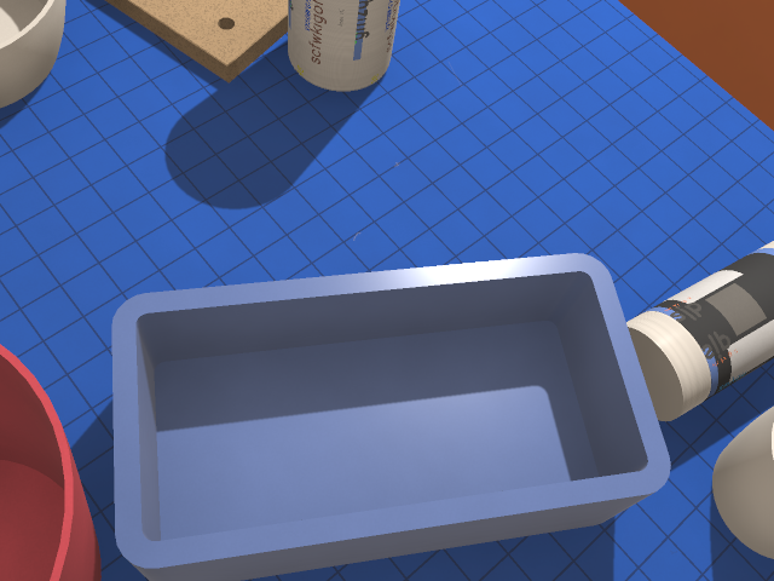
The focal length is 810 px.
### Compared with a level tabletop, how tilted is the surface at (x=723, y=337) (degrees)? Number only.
16

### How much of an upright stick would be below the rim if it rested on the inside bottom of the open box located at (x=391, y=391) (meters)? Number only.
0.05

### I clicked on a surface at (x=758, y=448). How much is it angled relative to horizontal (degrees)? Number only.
89

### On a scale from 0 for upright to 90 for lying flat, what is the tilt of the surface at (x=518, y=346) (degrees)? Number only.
90

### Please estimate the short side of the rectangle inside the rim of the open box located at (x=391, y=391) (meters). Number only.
0.08

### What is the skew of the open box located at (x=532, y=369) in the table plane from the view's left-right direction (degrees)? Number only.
9

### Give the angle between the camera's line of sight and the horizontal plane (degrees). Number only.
62

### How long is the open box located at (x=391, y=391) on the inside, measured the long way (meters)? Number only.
0.17

